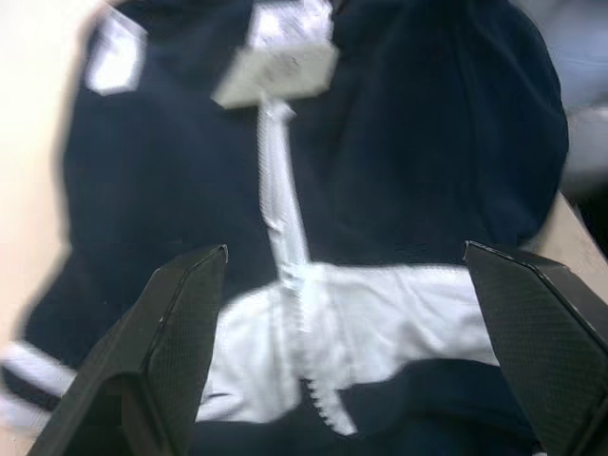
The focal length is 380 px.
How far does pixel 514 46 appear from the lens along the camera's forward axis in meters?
0.201

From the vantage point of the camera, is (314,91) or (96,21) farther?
(96,21)

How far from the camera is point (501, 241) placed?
19.7 centimetres

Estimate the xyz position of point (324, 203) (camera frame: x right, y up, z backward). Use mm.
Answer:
(10, 13, -192)

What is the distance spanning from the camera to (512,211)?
203mm

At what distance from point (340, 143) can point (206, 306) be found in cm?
14.4

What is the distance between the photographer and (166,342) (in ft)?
0.208

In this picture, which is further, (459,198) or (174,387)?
(459,198)

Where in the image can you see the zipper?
(285,210)

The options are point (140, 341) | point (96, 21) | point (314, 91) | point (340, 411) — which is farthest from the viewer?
point (96, 21)

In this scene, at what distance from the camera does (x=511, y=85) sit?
0.201 m

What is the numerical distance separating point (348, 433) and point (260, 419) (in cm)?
3.9

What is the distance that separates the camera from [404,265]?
18.1 centimetres

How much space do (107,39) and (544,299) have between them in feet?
1.106

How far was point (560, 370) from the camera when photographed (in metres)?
0.066

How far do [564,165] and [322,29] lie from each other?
0.166 m

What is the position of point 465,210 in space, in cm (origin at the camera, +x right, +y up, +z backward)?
(8.6, 1.0, -19.9)

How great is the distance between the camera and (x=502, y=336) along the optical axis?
8.4cm
